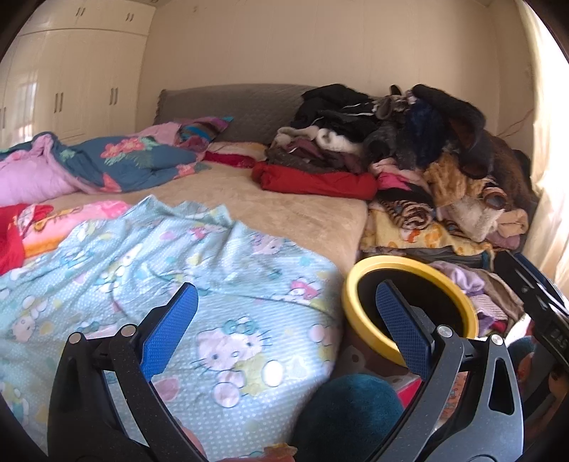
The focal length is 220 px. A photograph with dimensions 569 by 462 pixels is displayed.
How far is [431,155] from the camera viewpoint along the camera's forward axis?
716 mm

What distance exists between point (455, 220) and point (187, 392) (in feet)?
3.359

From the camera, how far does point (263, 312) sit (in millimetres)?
297

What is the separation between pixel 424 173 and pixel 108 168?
1.297m

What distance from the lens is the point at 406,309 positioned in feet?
0.266

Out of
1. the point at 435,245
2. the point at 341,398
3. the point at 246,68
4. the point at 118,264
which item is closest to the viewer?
the point at 341,398

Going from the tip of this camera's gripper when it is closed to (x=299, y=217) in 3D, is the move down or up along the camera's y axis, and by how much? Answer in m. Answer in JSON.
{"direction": "up", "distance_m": 0.061}

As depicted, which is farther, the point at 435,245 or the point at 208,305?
the point at 435,245

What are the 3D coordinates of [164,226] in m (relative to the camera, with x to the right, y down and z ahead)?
(-0.264, 0.001, 0.433)

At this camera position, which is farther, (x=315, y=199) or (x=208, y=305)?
(x=315, y=199)

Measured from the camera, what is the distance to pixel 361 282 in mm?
383

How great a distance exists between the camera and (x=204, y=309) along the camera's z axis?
286 millimetres

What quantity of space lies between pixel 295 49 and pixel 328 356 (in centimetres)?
199.7

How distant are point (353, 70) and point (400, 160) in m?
1.083

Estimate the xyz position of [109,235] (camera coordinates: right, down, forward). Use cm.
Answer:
(-36.8, 2.0, 35.4)

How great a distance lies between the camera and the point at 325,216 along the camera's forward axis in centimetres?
67.4

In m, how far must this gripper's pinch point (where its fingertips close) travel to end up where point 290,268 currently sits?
0.256

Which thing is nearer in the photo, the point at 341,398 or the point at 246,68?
the point at 341,398

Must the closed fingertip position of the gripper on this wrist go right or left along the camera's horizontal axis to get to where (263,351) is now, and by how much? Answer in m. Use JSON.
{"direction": "left", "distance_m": 0.025}

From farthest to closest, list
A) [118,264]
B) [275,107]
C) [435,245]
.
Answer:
[275,107]
[435,245]
[118,264]

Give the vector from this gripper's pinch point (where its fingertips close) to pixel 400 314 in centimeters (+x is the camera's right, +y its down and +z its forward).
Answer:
(5.3, 0.5, -4.7)

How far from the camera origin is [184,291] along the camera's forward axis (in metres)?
0.095

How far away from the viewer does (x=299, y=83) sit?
1.504 metres

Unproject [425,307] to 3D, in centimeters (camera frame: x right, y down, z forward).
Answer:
(30.6, 17.5, 37.7)

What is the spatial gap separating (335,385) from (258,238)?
33.3 centimetres

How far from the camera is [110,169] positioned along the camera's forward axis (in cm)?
65.8

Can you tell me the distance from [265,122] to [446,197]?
128.8 cm
